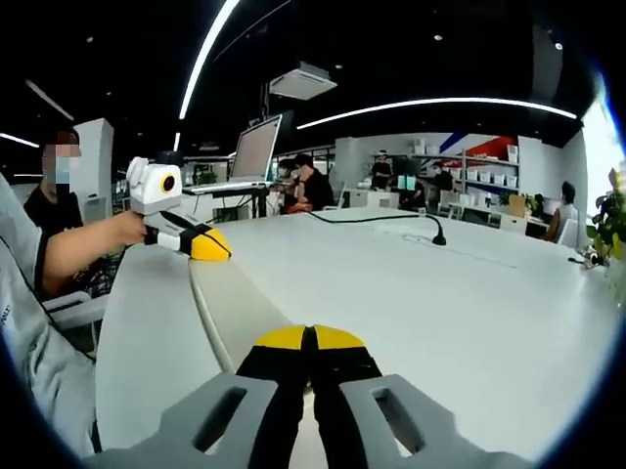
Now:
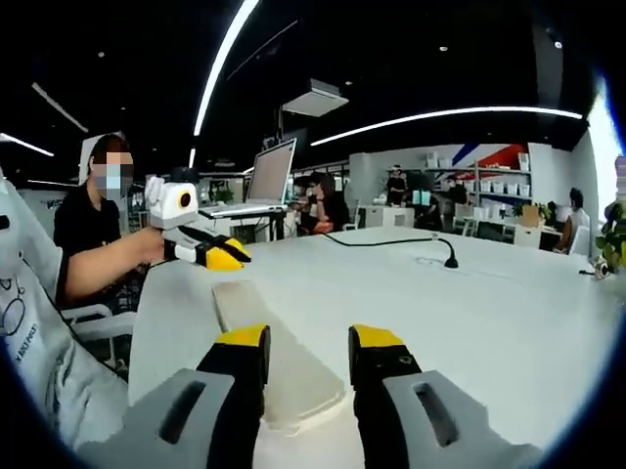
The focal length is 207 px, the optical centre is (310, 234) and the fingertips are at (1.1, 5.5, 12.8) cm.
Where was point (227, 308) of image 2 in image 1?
[206, 290]
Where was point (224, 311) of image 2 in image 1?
[202, 292]
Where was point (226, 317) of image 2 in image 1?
[205, 299]
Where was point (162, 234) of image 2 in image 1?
[144, 220]
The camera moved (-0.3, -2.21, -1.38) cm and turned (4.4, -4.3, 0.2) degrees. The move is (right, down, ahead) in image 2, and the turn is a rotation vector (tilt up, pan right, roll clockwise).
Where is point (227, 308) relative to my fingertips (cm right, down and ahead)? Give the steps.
Match in image 1: (206, 290)
Lens distortion: too large to triangulate
Estimated depth ≈ 21.6 cm
Right of the camera ≈ -9.7 cm
Down from the camera ≈ 8.7 cm
From the fingertips = (right, down, depth) - fingertips = (-9.7, 8.7, 21.6) - (1.1, 5.5, 12.8) = (-10.8, 3.2, 8.8) cm
Between the fingers? no
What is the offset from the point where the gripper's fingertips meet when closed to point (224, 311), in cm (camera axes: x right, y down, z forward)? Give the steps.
Match in image 1: (202, 292)
Lens distortion: too large to triangulate
Estimated depth ≈ 21.0 cm
Right of the camera ≈ -9.8 cm
Down from the camera ≈ 8.8 cm
From the fingertips = (right, down, depth) - fingertips = (-9.8, 8.8, 21.0) - (1.1, 5.5, 12.8) = (-10.9, 3.3, 8.2) cm
Between the fingers? no
